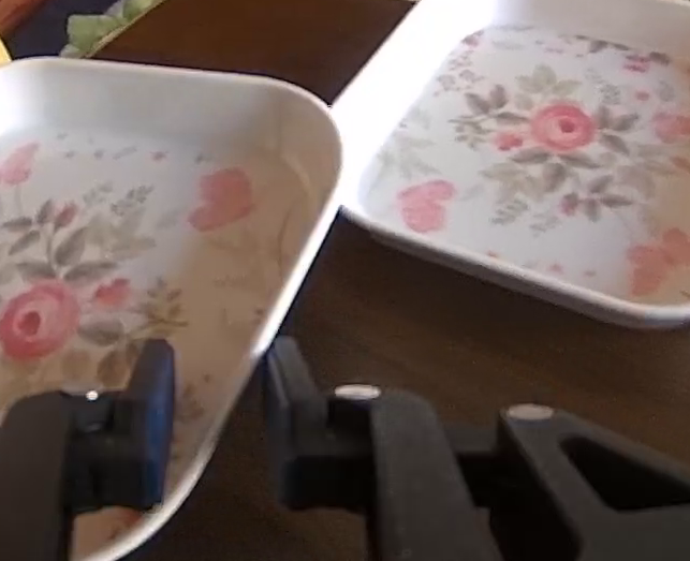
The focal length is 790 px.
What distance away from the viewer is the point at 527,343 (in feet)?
0.712

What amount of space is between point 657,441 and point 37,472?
0.162 meters

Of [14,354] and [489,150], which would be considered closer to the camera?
[14,354]

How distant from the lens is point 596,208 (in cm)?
24.0

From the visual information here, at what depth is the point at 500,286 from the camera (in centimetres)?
23.0

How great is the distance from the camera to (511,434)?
9.0 centimetres

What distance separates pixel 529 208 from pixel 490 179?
0.018m

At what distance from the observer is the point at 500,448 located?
0.302ft

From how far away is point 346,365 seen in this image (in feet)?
0.723

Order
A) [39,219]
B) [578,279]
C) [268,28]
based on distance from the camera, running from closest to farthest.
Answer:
[39,219], [578,279], [268,28]

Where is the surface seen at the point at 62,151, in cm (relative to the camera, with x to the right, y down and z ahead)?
(-7.5, -3.4, 20.2)

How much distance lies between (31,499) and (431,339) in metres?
0.161

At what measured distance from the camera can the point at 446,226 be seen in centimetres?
24.5

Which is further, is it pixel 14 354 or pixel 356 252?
pixel 356 252

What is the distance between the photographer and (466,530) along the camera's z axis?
0.071 m

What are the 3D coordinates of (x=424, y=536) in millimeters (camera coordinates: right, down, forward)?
(8, 23, 69)

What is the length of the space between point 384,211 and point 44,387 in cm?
12.8

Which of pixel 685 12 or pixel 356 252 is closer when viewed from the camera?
pixel 356 252

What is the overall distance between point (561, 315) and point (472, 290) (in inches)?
1.09

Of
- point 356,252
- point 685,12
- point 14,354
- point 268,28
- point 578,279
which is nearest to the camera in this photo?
point 14,354

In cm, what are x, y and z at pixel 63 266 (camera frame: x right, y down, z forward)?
(-6.5, -0.2, 17.8)

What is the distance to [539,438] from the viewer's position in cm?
8.8

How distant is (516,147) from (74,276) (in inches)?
6.06
